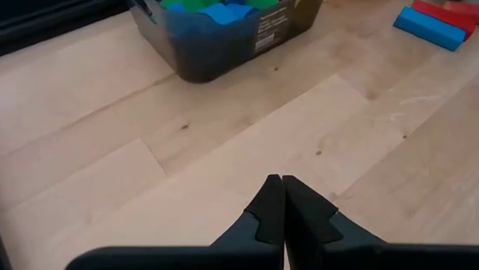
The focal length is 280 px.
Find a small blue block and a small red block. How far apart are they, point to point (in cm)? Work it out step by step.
Small blue block: at (415, 22), depth ≈ 32.1 cm
Small red block: at (446, 15), depth ≈ 33.1 cm
Difference in the image plane ≈ 4.5 cm
Depth difference = 33.1 - 32.1 = 1.0 cm
Distance = sqrt(difference in the image plane^2 + depth difference^2) = sqrt(4.5^2 + 1.0^2) = 4.6 cm
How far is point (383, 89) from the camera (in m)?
0.282
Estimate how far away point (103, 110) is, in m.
0.248
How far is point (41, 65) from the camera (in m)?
0.270
